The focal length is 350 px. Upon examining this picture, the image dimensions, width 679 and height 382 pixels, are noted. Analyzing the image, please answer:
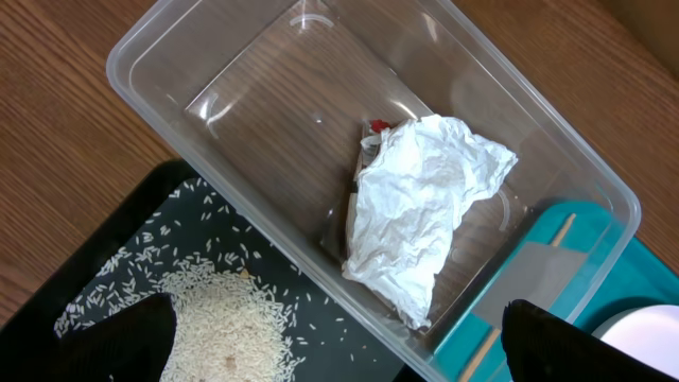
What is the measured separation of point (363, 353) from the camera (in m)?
0.30

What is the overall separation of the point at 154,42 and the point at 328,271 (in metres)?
0.18

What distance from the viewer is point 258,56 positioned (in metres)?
0.30

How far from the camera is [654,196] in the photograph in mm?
351

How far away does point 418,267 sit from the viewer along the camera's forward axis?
244mm

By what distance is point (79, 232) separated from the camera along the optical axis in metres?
0.27

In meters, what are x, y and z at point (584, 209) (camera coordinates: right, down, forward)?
(0.232, 0.017, 0.325)

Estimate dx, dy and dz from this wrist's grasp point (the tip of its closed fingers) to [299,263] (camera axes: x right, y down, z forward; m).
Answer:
(-0.023, 0.009, 0.110)

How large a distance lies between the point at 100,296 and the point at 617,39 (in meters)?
0.54

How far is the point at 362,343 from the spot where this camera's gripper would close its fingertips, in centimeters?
22.6

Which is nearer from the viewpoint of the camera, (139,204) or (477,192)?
(139,204)

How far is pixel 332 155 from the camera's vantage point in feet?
1.00

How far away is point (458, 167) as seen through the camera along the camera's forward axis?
0.927 ft

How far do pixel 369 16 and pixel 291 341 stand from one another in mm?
279

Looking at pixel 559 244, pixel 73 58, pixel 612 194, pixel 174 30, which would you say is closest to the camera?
pixel 174 30

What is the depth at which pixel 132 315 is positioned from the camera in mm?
77

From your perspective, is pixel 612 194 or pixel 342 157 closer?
pixel 612 194

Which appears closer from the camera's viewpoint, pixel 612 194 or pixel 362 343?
pixel 612 194

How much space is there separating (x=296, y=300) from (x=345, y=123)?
16.0 centimetres

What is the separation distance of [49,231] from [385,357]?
29.5 centimetres

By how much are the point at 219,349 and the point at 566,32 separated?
0.44 meters

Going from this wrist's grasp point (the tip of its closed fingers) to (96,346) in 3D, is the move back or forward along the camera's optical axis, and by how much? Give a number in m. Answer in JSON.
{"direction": "back", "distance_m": 0.030}

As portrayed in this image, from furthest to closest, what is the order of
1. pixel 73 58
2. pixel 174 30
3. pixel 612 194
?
pixel 73 58 > pixel 612 194 > pixel 174 30

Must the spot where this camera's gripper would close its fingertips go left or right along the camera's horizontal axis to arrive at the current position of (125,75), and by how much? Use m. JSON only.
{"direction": "left", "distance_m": 0.121}

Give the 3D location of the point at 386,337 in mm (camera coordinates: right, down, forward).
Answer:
(28, 89, 209)

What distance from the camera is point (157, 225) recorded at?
279 millimetres

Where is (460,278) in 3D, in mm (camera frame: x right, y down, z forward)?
(111, 80, 317)
